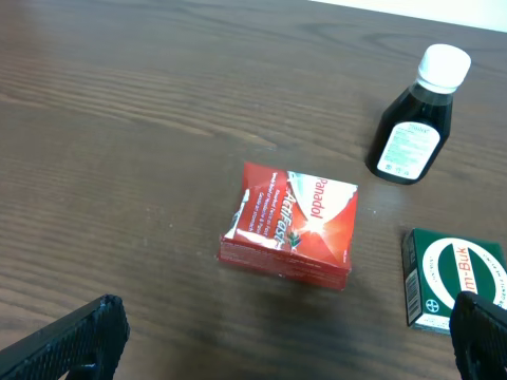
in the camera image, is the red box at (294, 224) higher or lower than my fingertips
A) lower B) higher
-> B
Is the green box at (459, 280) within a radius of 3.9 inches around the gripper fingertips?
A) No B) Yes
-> A
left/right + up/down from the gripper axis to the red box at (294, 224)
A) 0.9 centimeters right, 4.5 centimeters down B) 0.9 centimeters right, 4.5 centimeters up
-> A
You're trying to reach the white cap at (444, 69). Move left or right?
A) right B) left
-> A
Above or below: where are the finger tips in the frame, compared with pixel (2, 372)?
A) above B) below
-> A
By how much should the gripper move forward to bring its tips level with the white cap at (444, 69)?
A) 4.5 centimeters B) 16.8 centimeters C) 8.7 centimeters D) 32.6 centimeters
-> B
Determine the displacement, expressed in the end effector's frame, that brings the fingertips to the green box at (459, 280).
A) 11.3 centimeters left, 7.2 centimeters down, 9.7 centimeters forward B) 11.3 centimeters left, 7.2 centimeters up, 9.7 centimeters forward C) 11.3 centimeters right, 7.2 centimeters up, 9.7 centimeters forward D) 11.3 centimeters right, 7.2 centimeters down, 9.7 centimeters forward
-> D
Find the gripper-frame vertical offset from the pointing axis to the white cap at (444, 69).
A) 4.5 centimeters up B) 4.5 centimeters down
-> A
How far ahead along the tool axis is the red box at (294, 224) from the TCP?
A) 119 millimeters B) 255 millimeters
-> A
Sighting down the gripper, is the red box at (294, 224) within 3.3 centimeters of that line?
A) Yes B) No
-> B
